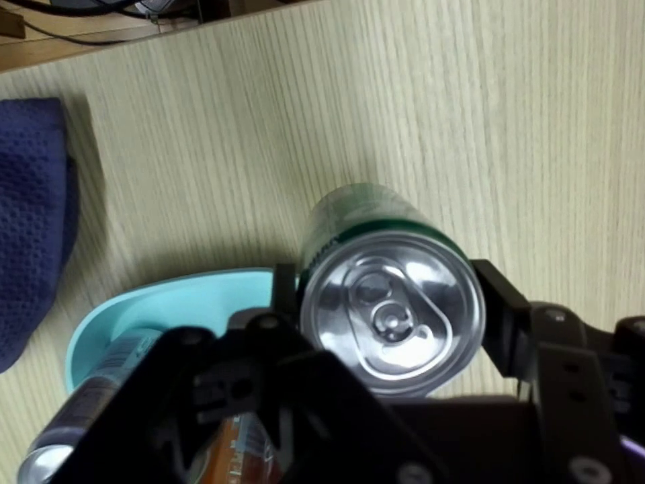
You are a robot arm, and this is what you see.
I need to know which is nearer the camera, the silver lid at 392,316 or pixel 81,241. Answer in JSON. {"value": "silver lid at 392,316"}
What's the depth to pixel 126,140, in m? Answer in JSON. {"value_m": 0.286}
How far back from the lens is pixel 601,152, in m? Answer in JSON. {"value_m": 0.294}
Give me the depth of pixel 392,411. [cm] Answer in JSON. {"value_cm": 9.6}
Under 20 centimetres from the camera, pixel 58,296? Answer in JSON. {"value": false}
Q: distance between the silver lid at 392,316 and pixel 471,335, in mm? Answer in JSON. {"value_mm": 24}
